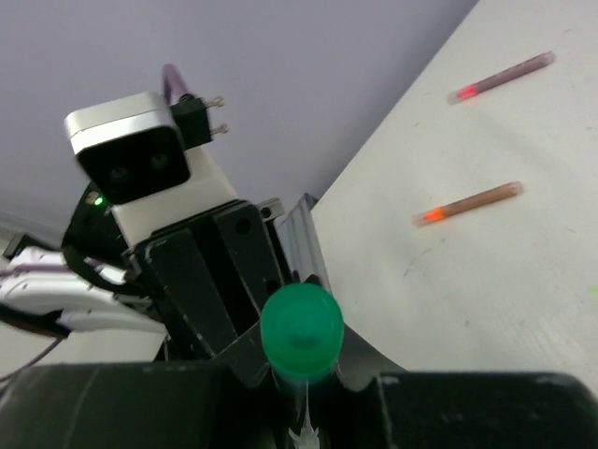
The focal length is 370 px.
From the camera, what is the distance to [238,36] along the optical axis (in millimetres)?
511

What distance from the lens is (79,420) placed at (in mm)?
31

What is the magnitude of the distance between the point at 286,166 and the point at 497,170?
0.370m

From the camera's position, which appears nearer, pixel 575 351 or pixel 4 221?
pixel 575 351

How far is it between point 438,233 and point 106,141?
13.11 inches

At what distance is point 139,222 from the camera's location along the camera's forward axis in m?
0.167

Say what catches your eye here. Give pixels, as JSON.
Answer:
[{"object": "teal pen", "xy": [301, 325]}]

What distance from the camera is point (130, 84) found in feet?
1.718

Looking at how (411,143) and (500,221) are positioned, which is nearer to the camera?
(500,221)

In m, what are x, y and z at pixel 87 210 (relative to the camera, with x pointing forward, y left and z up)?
(0.220, 0.132, 0.012)

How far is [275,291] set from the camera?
17.2cm

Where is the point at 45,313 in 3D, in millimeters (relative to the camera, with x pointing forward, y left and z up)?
(400, 288, -92)

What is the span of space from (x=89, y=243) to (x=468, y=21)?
0.528m

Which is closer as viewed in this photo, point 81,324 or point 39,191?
point 81,324

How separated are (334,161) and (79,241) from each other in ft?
1.599

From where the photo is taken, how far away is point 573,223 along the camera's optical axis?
0.915 feet

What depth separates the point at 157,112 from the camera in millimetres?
150

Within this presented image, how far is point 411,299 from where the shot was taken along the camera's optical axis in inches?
15.16
